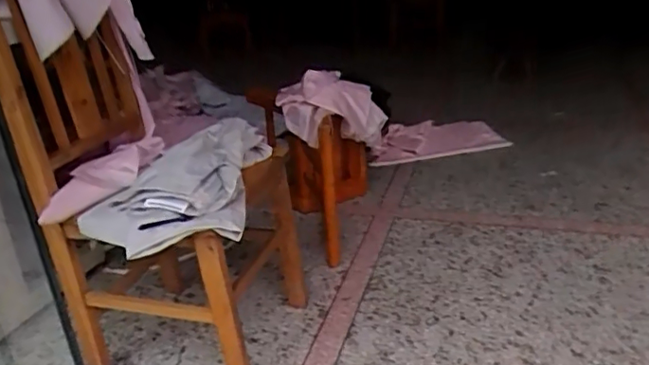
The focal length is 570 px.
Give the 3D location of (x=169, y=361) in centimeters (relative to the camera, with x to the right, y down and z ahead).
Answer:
(-33.8, 39.0, 122.6)

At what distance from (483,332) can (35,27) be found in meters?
1.079

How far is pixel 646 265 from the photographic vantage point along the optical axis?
138.4 centimetres

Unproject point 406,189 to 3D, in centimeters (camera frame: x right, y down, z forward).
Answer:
(26.1, 2.1, 178.6)

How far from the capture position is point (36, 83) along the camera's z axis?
103.1 cm

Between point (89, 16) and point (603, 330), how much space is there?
49.20 inches

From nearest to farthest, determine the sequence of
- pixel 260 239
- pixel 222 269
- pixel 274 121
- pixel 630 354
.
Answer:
pixel 222 269, pixel 630 354, pixel 260 239, pixel 274 121

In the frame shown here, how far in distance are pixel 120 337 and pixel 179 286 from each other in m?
0.212

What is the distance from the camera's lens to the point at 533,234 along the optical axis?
1576 mm

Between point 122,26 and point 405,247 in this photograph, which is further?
point 405,247

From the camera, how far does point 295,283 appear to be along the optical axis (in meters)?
1.368

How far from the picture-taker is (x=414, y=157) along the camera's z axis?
78.97 inches

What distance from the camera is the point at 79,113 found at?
1.104 m

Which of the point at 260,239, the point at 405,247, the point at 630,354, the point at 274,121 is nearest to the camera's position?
the point at 630,354

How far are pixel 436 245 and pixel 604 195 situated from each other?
2.231ft

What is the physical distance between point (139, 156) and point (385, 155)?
3.479 ft

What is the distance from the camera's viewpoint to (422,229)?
164.4 cm

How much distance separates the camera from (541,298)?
1.327 m

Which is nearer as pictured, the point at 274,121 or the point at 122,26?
the point at 122,26

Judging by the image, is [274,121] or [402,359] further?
[274,121]

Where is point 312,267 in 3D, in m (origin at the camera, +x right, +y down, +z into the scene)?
(-0.033, 0.231, 1.526)

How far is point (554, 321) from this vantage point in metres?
1.251

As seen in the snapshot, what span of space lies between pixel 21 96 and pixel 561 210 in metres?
1.404
